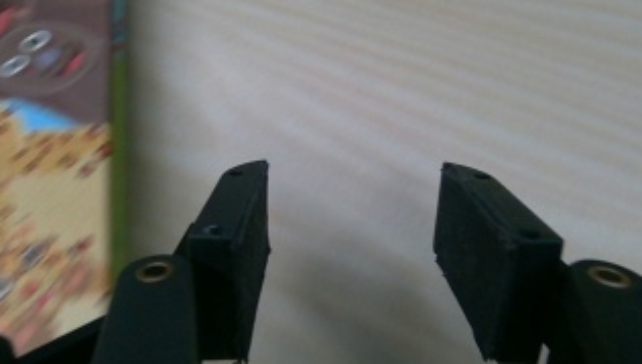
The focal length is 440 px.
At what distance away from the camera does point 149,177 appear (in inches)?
5.37

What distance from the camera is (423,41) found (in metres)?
0.160

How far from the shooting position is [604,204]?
13.0cm

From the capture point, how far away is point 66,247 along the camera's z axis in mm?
96

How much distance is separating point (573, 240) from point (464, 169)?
5.6 centimetres

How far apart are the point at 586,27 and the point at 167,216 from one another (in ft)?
0.528

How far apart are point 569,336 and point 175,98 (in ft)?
0.431

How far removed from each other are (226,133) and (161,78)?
35 millimetres

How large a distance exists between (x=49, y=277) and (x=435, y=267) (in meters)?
0.094

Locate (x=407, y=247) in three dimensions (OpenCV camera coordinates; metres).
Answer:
(0.024, 0.018, 0.125)

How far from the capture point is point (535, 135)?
0.464 ft

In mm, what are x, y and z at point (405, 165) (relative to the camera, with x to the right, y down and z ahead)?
(26, -5, 137)

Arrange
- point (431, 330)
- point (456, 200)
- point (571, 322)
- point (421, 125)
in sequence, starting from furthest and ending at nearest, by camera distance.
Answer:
point (421, 125) → point (431, 330) → point (456, 200) → point (571, 322)

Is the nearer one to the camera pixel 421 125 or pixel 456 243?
pixel 456 243

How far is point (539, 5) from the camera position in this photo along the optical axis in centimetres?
16.7

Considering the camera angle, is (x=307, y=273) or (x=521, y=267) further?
(x=307, y=273)

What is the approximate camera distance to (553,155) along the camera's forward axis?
0.138m

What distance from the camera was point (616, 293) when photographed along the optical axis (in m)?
0.063

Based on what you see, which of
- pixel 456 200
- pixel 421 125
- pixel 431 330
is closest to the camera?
pixel 456 200

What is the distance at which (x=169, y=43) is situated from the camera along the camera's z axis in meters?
0.161

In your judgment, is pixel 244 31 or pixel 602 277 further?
pixel 244 31

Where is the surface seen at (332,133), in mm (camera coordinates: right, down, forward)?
(4, -16, 143)

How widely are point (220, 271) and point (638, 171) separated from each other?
0.131m
